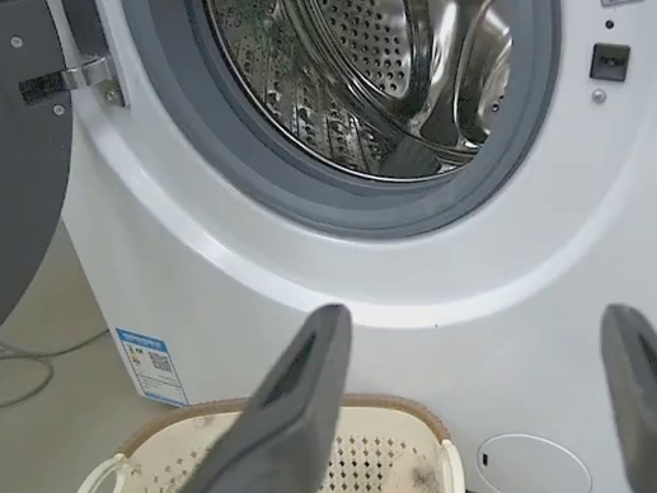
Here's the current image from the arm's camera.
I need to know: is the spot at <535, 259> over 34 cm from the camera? yes
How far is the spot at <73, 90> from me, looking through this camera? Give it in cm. It's roughly 58.8 cm from the lens.
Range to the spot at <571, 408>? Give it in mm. Approximately 504 mm.
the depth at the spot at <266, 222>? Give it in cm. The spot at <266, 222> sits about 58.6 cm away.
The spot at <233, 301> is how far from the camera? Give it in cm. The depth is 63.7 cm.
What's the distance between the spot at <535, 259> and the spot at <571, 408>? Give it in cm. About 14.6 cm, straight-line.
